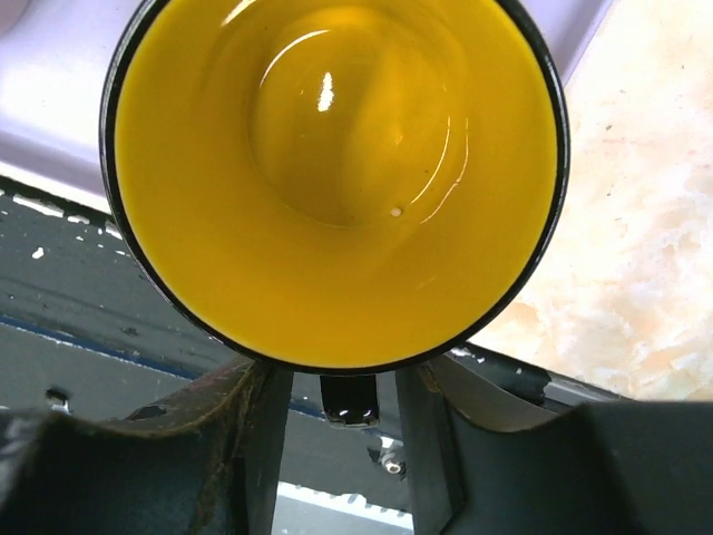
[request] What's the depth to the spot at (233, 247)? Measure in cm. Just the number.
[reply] 10.5
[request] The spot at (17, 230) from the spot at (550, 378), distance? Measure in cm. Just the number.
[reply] 24.9
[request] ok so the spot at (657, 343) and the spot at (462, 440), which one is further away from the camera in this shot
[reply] spot at (657, 343)
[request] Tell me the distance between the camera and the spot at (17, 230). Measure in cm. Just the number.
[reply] 17.9
